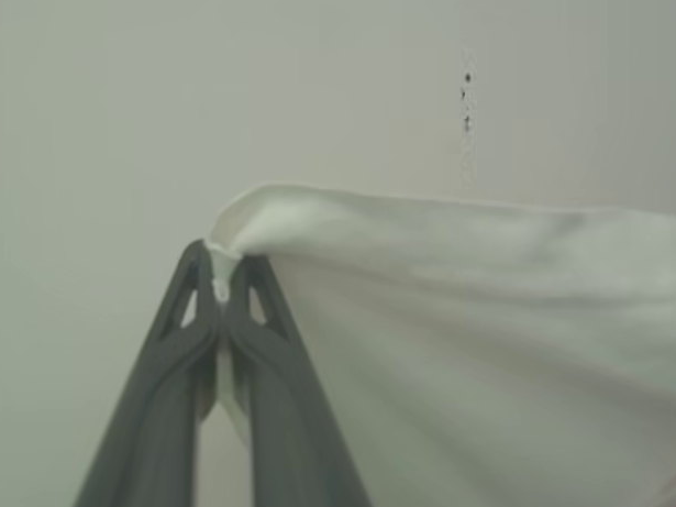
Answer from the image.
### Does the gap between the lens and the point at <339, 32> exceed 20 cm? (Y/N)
Y

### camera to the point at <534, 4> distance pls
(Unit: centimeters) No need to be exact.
41

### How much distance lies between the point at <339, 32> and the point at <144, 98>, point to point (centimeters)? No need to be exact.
16

